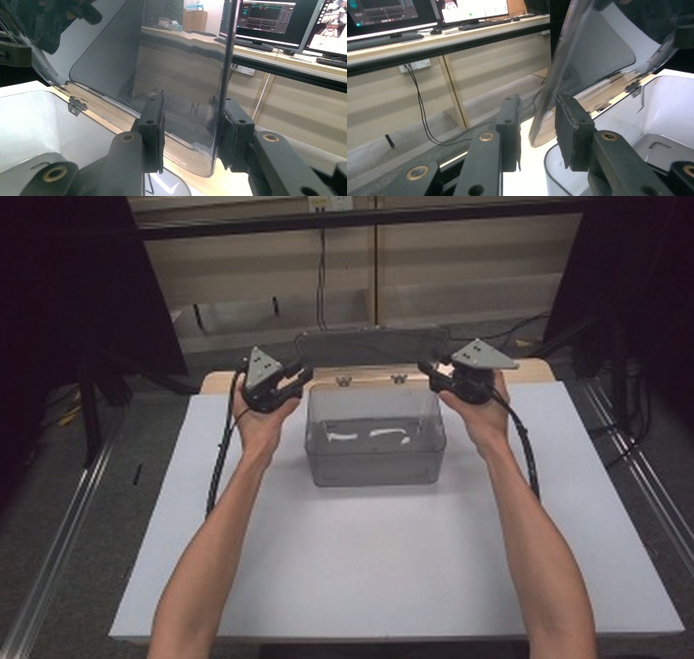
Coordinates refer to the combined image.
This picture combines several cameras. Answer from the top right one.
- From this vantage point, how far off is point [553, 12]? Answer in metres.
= 1.189
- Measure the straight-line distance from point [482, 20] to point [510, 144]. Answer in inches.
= 64.7
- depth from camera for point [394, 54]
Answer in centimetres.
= 72.5
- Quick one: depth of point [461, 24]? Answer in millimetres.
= 1456
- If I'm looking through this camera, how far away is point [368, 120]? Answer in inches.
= 40.4
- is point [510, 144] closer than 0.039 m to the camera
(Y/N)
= N
